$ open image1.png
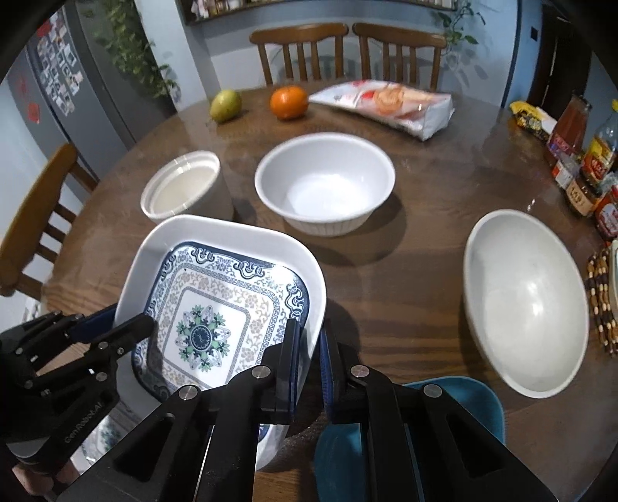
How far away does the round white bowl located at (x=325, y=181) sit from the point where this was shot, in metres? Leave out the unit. 0.23
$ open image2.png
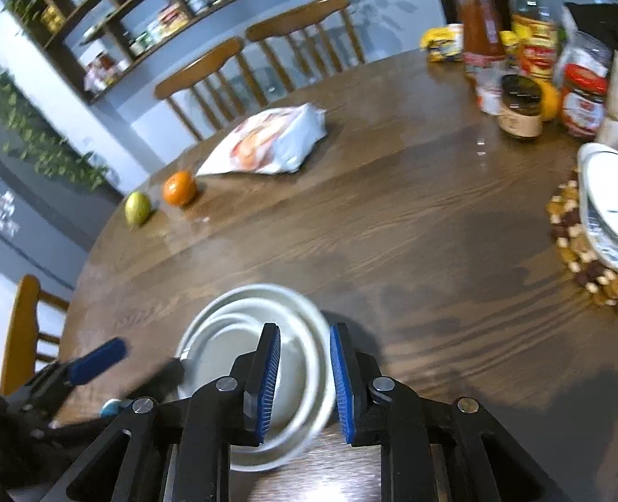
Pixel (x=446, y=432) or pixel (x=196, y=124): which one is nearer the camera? pixel (x=446, y=432)
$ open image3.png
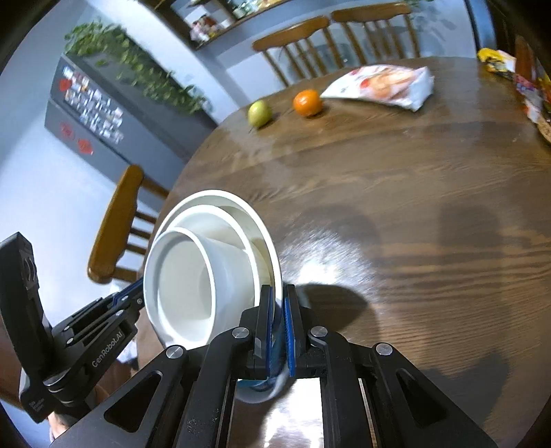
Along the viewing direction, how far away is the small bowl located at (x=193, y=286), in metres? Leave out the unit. 0.16
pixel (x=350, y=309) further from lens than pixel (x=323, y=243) No.
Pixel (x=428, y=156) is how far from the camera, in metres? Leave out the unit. 0.22
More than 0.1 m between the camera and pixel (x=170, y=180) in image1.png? Yes.
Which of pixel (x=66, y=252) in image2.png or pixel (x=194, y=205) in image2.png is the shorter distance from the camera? pixel (x=194, y=205) in image2.png
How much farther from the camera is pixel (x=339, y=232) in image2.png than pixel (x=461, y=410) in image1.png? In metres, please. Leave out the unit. 0.24
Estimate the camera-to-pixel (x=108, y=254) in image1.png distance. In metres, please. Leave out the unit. 0.24
